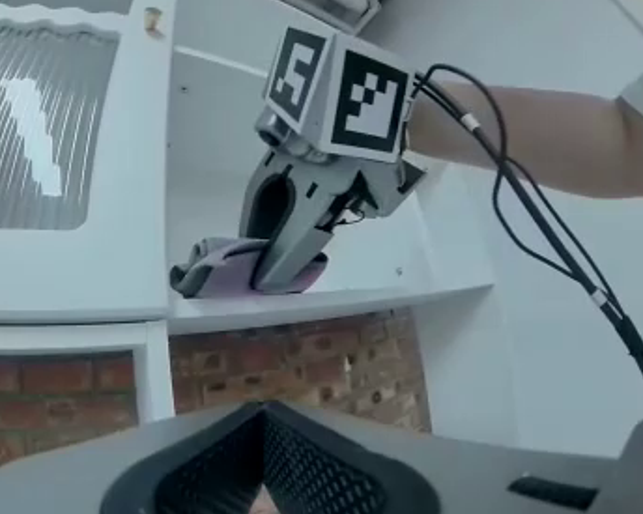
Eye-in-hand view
distance between the surface at (30, 328) and the surface at (40, 49) (centimetres) = 28.2
camera-to-surface at (290, 92) distance (centimetres) = 15.7
the surface at (40, 49) distance from lens (centimetres) = 15.8
spatial distance the surface at (156, 64) to the surface at (290, 92) (centimetres) = 19.4
